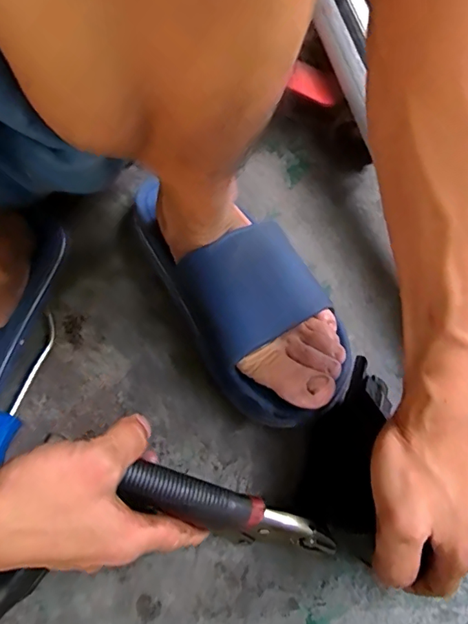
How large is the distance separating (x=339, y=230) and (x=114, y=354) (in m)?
0.251

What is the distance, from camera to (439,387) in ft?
0.907

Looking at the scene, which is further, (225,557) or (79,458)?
(225,557)

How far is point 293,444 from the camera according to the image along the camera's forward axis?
404 mm

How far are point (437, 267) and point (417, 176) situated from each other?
4.8 centimetres

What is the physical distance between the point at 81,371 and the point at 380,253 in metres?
0.304

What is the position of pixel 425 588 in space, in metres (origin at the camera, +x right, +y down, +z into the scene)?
(0.123, 0.178, 0.320)

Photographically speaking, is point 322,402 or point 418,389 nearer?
point 418,389

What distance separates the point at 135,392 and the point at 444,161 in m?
0.308

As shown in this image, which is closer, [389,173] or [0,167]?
[389,173]

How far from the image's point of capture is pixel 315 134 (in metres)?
0.547

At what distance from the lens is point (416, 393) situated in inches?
11.36

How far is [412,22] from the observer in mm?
212

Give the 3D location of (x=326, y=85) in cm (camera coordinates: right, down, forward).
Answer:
(9.3, -22.7, 49.8)

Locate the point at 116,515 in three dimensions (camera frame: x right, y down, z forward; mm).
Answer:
(-65, 112, 274)

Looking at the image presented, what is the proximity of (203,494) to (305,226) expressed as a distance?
11.43 inches

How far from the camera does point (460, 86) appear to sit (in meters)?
0.211

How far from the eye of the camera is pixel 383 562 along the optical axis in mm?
287

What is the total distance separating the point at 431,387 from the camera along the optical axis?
0.914 ft

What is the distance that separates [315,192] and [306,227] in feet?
0.151

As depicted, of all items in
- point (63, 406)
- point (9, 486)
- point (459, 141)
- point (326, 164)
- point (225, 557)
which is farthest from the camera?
point (326, 164)

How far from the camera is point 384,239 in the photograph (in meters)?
0.499

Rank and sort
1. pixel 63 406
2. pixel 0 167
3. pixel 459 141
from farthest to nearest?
pixel 63 406, pixel 0 167, pixel 459 141
